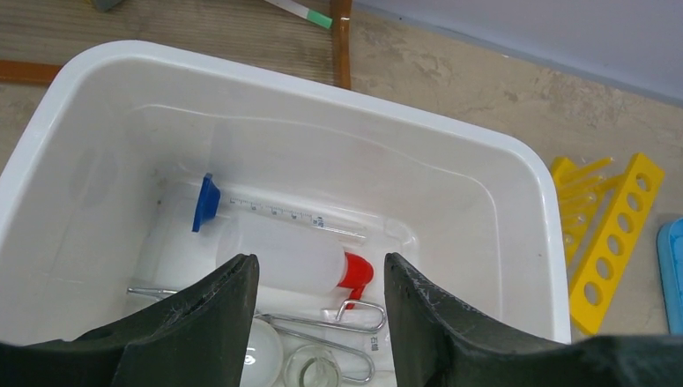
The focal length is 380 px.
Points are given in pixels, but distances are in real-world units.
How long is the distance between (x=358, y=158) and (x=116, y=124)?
6.98 inches

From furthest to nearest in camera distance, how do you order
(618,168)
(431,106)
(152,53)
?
(618,168), (431,106), (152,53)

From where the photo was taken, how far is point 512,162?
0.914 feet

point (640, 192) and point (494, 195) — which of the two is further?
point (640, 192)

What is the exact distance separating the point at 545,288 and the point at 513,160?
0.300ft

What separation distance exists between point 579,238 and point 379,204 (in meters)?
0.219

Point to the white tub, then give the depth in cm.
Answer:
[454, 145], 27.7 cm

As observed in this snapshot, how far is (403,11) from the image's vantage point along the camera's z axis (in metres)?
0.537

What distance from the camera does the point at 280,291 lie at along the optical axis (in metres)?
0.373

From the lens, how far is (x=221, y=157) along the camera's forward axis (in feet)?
1.102

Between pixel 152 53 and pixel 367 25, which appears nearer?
pixel 152 53

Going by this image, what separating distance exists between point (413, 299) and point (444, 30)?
53.9 centimetres

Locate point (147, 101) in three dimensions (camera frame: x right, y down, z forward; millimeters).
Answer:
(-134, -63, 260)

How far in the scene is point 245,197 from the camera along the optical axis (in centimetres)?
38.8

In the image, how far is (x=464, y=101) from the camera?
1.671 ft

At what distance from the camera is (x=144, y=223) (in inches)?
14.10

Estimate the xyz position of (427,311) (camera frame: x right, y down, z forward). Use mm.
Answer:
(20, 27, 86)

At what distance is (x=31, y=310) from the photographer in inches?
8.09
